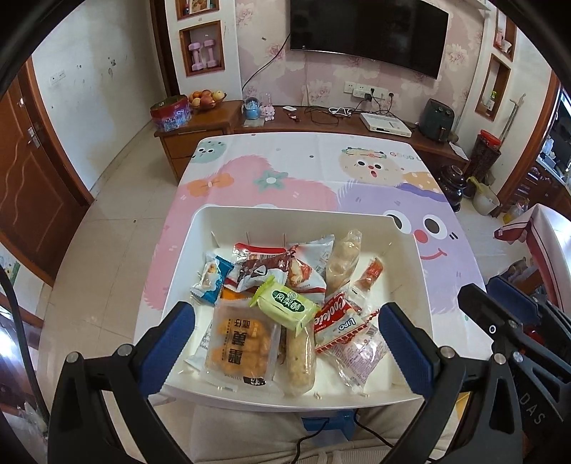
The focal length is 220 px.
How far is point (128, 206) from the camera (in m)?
1.371
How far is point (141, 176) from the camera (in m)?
1.579
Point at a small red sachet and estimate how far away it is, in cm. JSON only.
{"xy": [371, 275], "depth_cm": 31.4}
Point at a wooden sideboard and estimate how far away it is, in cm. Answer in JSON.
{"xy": [321, 121], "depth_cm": 126.0}
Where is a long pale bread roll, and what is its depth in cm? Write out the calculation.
Position in the image: (343, 261)
Opposite edges: (328, 258), (355, 268)
Span in pixels = sqrt((355 - 328)^2 + (268 - 258)^2) = 29 px
Real span: about 4.0 cm
Distance = focal length * real span / span in pixels = 220 * 4.0 / 29 = 30.3 cm
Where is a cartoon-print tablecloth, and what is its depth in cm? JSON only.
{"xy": [321, 171], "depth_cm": 48.3}
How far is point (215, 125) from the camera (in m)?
1.056
